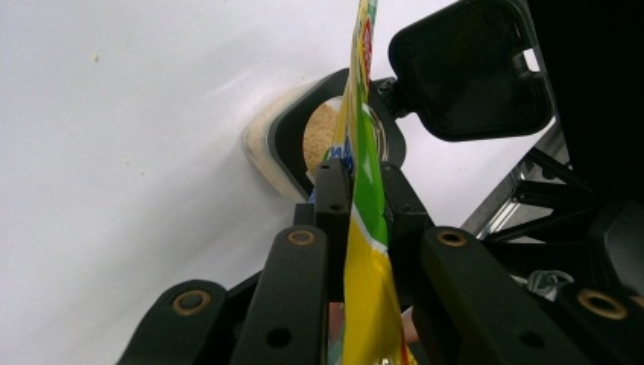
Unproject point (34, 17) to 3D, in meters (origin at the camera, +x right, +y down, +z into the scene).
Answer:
(-0.165, -0.094, 0.188)

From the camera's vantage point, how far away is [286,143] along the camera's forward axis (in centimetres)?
17.9

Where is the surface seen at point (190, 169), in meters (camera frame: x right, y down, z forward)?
(-0.093, -0.009, 0.234)

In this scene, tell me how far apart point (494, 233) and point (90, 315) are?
1.471 metres

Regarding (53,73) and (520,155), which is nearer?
(53,73)

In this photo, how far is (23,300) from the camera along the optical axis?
0.656 ft

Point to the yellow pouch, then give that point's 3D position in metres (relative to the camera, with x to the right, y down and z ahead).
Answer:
(362,251), at (0.009, 0.016, 0.078)

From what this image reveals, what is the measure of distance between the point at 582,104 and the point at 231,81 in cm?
138.5

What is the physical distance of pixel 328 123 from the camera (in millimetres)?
192

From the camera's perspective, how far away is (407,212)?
8.5 centimetres

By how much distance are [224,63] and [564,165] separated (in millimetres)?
1582

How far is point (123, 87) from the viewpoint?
8.28 inches

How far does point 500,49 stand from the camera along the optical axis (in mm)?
147

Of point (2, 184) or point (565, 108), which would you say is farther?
point (565, 108)

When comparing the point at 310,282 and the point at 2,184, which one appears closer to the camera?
the point at 310,282

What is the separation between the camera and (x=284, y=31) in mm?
252

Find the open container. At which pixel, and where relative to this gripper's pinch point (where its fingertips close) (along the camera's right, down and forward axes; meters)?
[319, 137], offset (-0.011, -0.028, 0.077)

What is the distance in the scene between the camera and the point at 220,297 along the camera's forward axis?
0.199 ft

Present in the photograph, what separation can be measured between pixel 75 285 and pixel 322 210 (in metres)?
0.211
